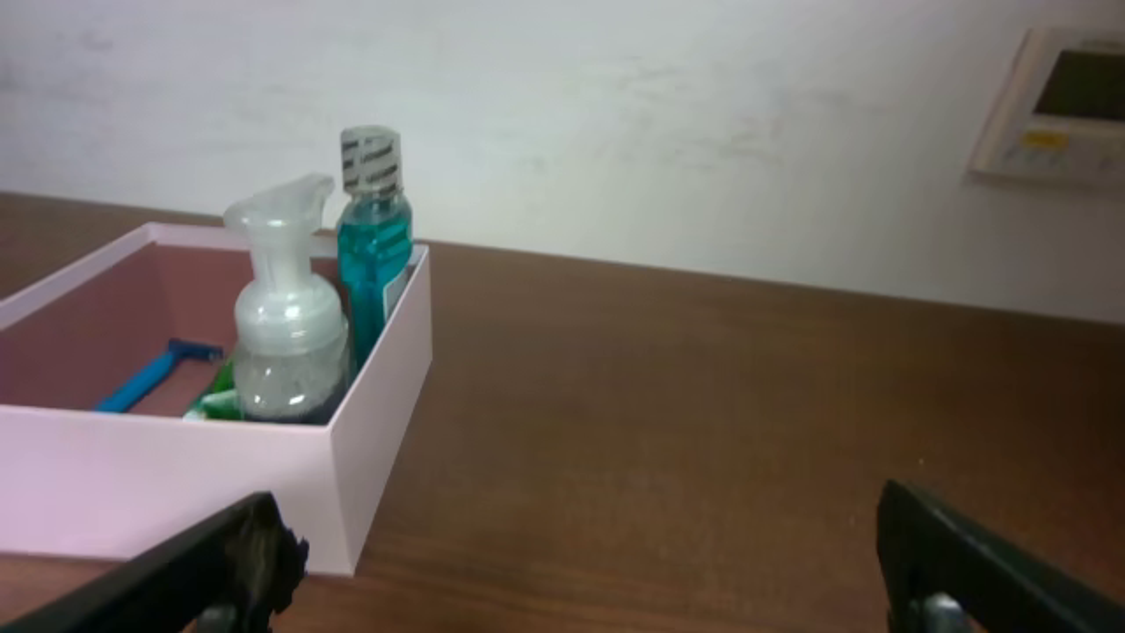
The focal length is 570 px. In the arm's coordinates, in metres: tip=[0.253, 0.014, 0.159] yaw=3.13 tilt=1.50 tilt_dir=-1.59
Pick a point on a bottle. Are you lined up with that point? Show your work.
Bottle: pixel (290, 352)
Where the gripper would land if lowered vertically: below the image
Error right in the image ~ -0.106 m
Error up in the image ~ 0.130 m
Image right, in the arm's axes = (cos(yaw), sin(yaw)) = (cos(3.13), sin(3.13)) = (-1.000, 0.012)
Image up, in the arm's axes = (-sin(yaw), cos(yaw)) = (-0.012, -1.000)
Move = error right * image right + error up * image up = -0.106 * (-1.000, 0.012) + 0.130 * (-0.012, -1.000) = (0.104, -0.131) m
Target = tip + move = (0.253, 0.014) + (0.104, -0.131) = (0.357, -0.117) m
Distance to move = sqrt(0.104**2 + (-0.131)**2) = 0.167 m
Lined up (within 0.02 m)? 0.167 >= 0.02, so no
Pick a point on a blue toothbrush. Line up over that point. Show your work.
Blue toothbrush: pixel (150, 377)
Where the gripper would land if lowered vertically: below the image
Error right in the image ~ -0.256 m
Error up in the image ~ 0.236 m
Image right, in the arm's axes = (cos(yaw), sin(yaw)) = (cos(3.13), sin(3.13)) = (-1.000, 0.012)
Image up, in the arm's axes = (-sin(yaw), cos(yaw)) = (-0.012, -1.000)
Move = error right * image right + error up * image up = -0.256 * (-1.000, 0.012) + 0.236 * (-0.012, -1.000) = (0.253, -0.239) m
Target = tip + move = (0.253, 0.014) + (0.253, -0.239) = (0.506, -0.225) m
Distance to move = sqrt(0.253**2 + (-0.239)**2) = 0.348 m
Lined up before moving (within 0.02 m)? 0.348 >= 0.02, so no
